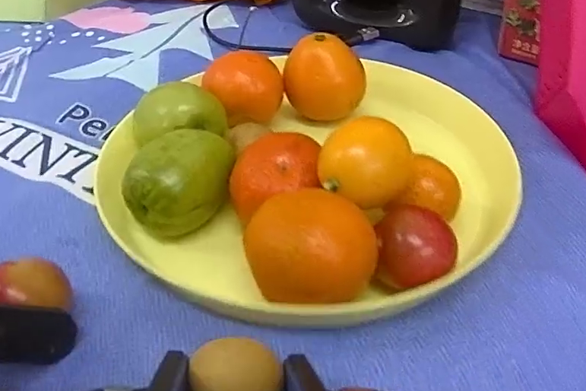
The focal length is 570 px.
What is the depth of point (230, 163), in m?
0.227
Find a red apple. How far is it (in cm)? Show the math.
Location: (418, 248)
Edge pixels: (414, 205), (418, 285)
Size in the image = sqrt((418 - 414)**2 + (285 - 205)**2) = 80 px
Actual size ~ 2.7 cm
Distance from the camera = focal length * actual size / size in the image = 570 * 2.7 / 80 = 19.2 cm
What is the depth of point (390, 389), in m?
0.164
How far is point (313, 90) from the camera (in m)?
0.268
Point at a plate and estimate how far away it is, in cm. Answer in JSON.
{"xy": [444, 125], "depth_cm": 26.7}
